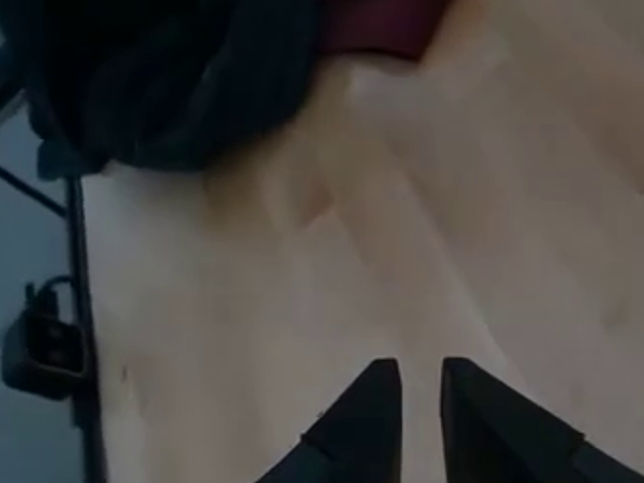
Out of the surface at x=614, y=325 and the surface at x=283, y=41, which is closer in?
The surface at x=614, y=325.

What's the straight distance from the surface at x=614, y=325 over to the surface at x=310, y=153? Say it as you would aloud.
Twenty-two centimetres.

Depth of the surface at x=310, y=153 from the viewer? Say it as you would aloud.
Forty centimetres.

